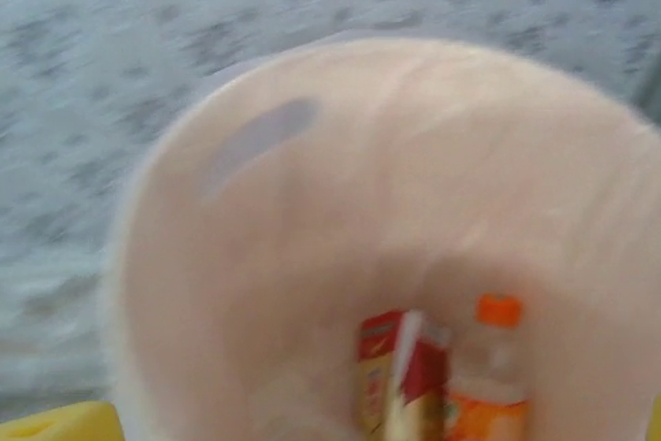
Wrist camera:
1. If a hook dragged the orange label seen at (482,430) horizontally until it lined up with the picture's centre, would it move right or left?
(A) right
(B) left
B
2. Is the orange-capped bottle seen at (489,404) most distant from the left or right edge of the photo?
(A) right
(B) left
B
